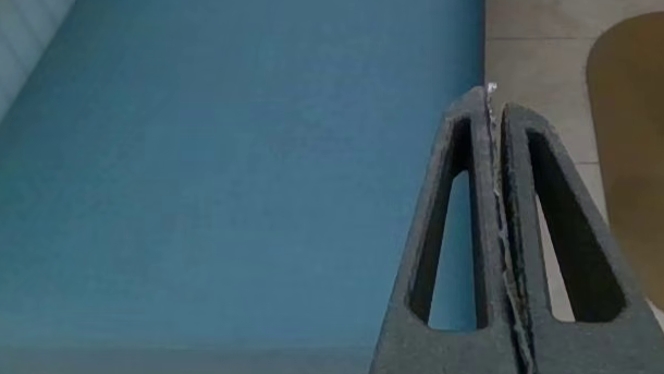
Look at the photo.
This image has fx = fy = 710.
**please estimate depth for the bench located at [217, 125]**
29.4 in.

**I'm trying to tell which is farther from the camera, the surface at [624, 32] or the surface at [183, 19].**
The surface at [624, 32].

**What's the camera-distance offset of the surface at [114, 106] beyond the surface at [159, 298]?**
6.6 in.

